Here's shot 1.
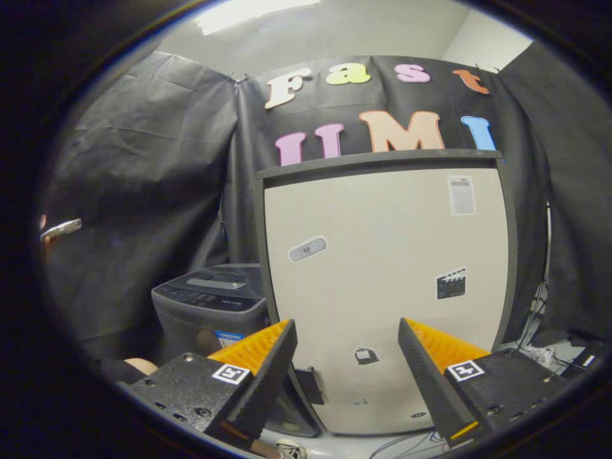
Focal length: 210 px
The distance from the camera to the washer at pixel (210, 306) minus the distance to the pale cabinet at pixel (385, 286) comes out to thirteen centimetres.
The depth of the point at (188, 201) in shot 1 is seventy-four centimetres.
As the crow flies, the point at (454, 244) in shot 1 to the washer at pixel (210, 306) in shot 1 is forty-three centimetres.
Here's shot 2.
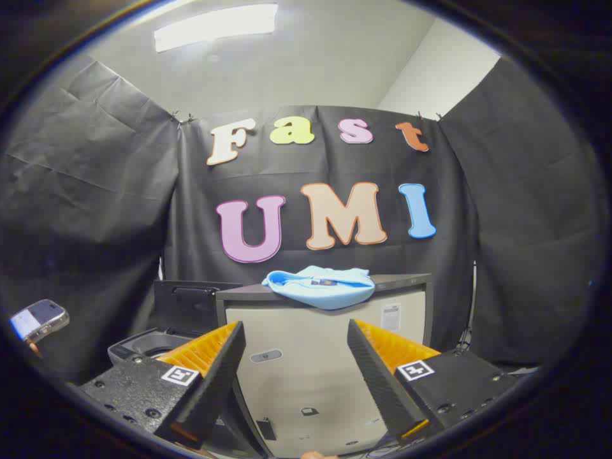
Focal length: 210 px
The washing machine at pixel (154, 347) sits thirty-seven centimetres from the camera.
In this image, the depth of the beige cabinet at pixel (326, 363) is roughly twenty-seven centimetres.
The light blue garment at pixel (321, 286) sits thirty centimetres from the camera.
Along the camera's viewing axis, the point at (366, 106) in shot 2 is one hundred ninety-two centimetres out.
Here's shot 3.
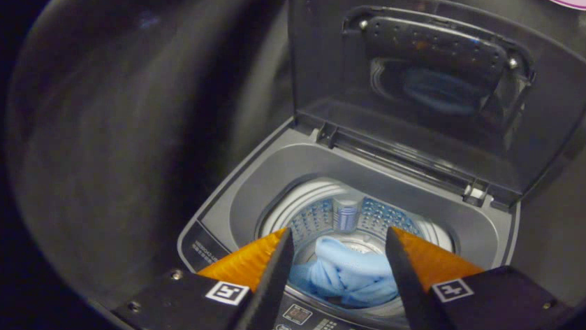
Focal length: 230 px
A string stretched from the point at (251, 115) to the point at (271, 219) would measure twenty-five centimetres.
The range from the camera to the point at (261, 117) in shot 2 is one hundred centimetres.
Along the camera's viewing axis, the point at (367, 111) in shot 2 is one hundred centimetres out.
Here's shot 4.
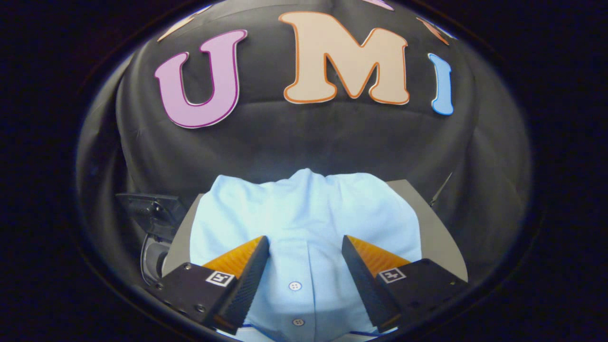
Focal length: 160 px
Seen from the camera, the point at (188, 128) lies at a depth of thirty-two centimetres.
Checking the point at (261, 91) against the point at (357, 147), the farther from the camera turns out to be the point at (357, 147).
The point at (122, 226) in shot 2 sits fifty-five centimetres from the camera.
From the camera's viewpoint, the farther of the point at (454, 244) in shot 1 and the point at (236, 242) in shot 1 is the point at (236, 242) in shot 1.
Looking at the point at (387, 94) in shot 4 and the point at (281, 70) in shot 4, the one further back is the point at (387, 94) in shot 4.
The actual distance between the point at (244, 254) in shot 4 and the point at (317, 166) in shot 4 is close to thirty-six centimetres.
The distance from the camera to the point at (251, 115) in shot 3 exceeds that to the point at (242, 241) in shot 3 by seventeen centimetres.
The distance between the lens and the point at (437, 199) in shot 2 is eighty-five centimetres.
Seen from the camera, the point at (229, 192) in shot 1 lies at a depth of eighty-nine centimetres.
